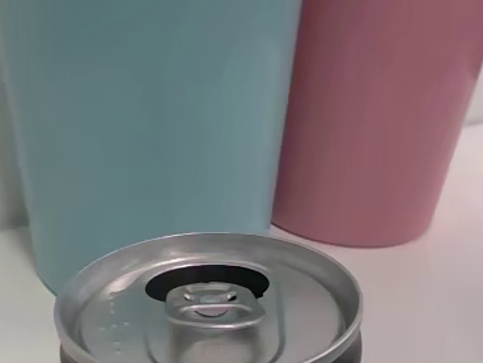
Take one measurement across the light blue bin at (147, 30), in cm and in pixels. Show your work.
Real size ≈ 14.2 cm
Edges: (3, 60), (291, 60)
Size in pixels = 291 − 3 = 288 px
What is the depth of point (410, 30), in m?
0.294
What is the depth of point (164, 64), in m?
0.221
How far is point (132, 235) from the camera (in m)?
0.264
